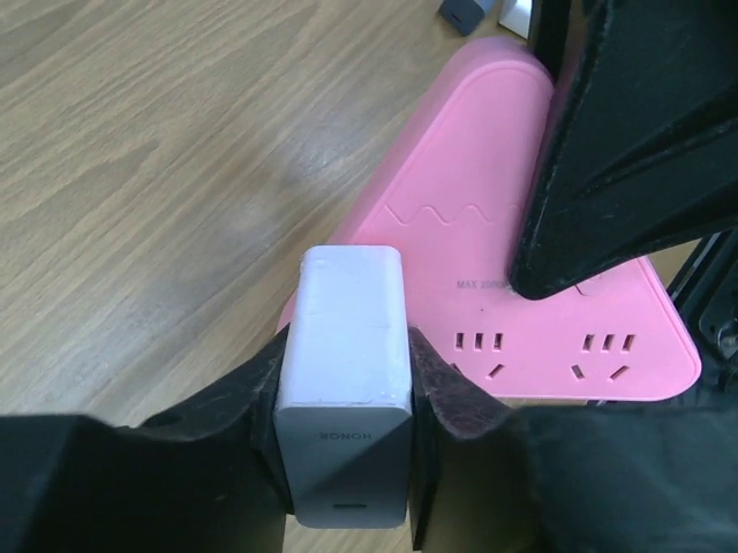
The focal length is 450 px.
Give your best guess for how wide the white plug is. Answer in a sentence.
Side to side, the width of the white plug is about 2.8 cm.

I want to know how far the white plug is from the camera. Answer in a sentence.
Along the camera's viewing axis, the white plug is 9.8 cm out.

what length is the white plug
Answer in a sentence.
From one end to the other, the white plug is roughly 7.3 cm.

